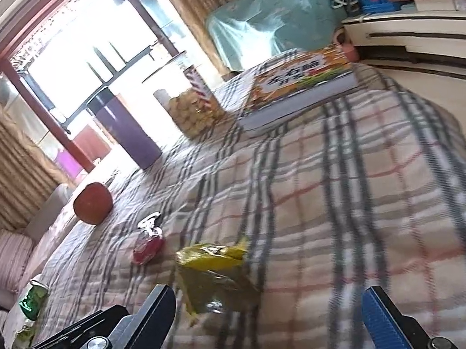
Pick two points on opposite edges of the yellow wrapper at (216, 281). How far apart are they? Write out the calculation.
Real span ≈ 3.8 cm
Endpoints: (206, 243), (223, 306)
Span in the image = √((223 − 206)² + (306 − 243)²) = 65 px
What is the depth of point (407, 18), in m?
1.020
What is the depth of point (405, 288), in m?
0.127
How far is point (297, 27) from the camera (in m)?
1.441
